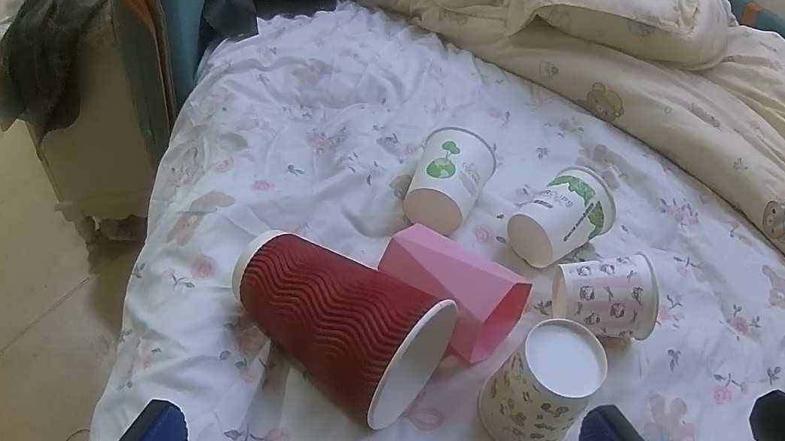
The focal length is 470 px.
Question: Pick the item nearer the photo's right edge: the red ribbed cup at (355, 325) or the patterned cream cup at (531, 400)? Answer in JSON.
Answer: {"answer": "the patterned cream cup"}

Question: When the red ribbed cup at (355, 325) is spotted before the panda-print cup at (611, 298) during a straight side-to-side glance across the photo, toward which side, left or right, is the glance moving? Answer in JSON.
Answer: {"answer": "right"}

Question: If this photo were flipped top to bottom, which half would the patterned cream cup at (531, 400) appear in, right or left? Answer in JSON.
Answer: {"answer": "right"}

